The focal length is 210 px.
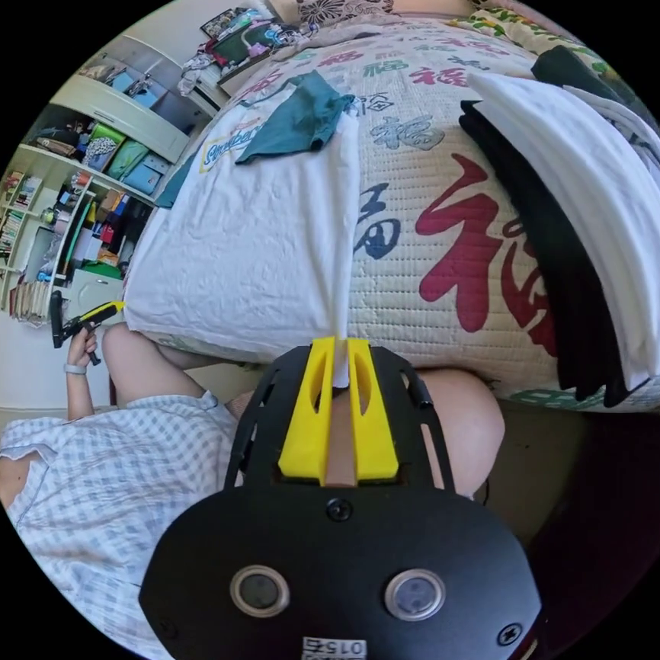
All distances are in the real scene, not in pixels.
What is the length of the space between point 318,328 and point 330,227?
3.51 inches

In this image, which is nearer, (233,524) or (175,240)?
(233,524)

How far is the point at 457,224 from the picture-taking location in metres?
0.136

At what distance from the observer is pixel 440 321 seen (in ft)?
0.465

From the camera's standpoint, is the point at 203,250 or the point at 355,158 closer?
the point at 355,158

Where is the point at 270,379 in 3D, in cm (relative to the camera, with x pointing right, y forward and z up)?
(-2.6, 8.9, -2.1)

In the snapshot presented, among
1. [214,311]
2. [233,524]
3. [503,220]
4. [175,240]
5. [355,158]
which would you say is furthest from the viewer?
[175,240]

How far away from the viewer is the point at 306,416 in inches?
2.90

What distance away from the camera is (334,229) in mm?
176

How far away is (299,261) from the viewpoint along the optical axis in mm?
189

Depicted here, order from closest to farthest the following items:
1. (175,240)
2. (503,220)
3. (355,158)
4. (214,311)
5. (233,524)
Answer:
(233,524) < (503,220) < (355,158) < (214,311) < (175,240)

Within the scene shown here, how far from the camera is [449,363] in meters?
0.150

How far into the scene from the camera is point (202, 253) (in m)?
0.256

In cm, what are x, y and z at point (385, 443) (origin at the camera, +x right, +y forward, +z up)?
(1.8, 6.2, -3.7)

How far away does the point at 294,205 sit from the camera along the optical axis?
0.659ft

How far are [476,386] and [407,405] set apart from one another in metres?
0.106

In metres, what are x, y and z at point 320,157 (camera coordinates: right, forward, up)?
(-0.013, 0.196, 0.191)

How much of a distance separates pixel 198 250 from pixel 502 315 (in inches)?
13.81

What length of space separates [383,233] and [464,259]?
0.065m

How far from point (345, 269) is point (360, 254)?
0.057ft

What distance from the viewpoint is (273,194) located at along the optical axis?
218 millimetres

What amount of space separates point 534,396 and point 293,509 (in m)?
0.225

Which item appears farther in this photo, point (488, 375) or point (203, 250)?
point (203, 250)
